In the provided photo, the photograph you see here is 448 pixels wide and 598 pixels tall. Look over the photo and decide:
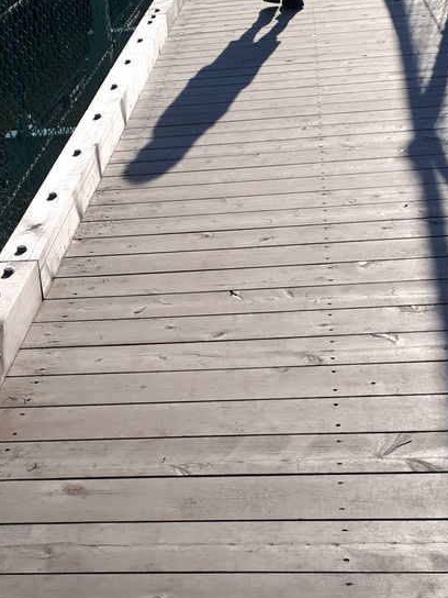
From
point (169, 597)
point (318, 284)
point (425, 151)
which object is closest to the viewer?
point (169, 597)

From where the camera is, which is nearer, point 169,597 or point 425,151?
point 169,597

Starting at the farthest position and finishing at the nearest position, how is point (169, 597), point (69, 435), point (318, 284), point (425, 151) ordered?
point (425, 151) → point (318, 284) → point (69, 435) → point (169, 597)

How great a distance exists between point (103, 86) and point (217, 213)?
4.07ft

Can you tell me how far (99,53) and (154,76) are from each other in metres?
0.40

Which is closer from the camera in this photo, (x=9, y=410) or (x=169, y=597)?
(x=169, y=597)

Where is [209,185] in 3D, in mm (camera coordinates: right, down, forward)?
(-48, -349, 3914)

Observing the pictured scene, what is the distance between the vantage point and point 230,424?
243 centimetres

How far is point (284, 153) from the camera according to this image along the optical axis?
4138 mm

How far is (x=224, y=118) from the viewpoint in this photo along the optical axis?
15.2 feet

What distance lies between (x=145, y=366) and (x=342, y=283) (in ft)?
1.95

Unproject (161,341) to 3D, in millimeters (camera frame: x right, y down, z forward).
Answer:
(-140, 96, 2842)

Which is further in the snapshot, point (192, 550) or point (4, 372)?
point (4, 372)

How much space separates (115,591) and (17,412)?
0.69 m

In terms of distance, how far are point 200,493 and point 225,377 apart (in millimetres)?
468

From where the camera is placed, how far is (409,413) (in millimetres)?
2412

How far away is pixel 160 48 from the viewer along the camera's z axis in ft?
19.2

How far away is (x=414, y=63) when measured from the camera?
512 centimetres

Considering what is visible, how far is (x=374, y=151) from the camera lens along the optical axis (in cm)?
406

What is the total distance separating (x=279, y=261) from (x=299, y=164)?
83 centimetres

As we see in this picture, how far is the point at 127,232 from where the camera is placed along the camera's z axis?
3.56 m

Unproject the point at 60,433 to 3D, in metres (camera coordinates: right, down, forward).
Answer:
(-0.32, 0.26, 2.44)

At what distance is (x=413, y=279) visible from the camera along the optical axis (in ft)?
9.92
